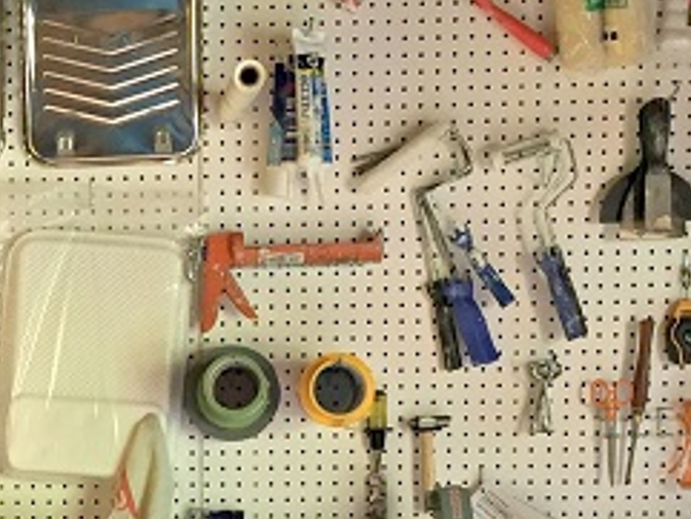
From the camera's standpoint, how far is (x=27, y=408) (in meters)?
2.23

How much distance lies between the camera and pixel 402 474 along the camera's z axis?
2.34m

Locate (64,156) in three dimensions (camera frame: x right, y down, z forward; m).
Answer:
(-0.45, -0.17, 2.19)

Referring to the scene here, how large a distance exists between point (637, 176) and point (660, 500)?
533 millimetres

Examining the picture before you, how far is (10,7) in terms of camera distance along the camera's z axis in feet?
7.20

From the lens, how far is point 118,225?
7.38 ft

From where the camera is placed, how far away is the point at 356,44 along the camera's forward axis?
229 cm

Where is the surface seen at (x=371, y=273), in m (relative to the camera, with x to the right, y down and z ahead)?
(0.03, 0.02, 2.31)

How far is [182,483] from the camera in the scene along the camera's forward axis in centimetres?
228

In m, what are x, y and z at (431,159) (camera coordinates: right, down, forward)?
(0.13, -0.16, 2.31)

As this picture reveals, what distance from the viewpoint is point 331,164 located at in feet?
7.50

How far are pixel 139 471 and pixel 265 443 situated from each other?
228 millimetres

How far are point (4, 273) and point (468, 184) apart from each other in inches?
30.5

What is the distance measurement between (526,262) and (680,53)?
41cm

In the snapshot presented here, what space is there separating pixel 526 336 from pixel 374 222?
31cm

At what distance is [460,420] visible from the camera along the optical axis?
2350 millimetres

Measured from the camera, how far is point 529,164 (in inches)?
91.8

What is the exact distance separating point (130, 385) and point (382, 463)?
436mm
